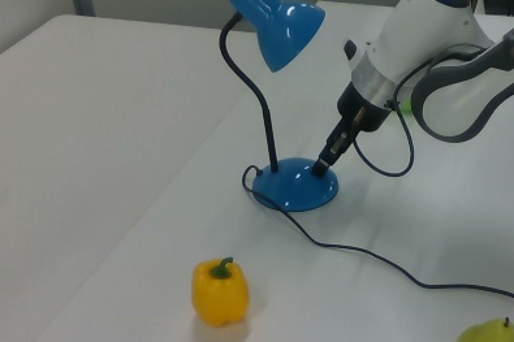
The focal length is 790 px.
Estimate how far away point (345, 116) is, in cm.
114.8
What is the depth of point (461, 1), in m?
1.020
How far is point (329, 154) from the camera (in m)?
1.164
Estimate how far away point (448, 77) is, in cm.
97.5
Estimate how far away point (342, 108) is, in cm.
114.9
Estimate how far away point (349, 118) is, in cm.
114.6
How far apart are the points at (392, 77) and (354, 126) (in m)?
0.104
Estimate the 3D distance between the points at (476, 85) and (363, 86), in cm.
19.2
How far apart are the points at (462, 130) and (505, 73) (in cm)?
8.9
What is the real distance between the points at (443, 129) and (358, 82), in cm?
16.9
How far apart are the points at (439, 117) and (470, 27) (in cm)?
13.8
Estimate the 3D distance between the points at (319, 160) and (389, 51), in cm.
24.3
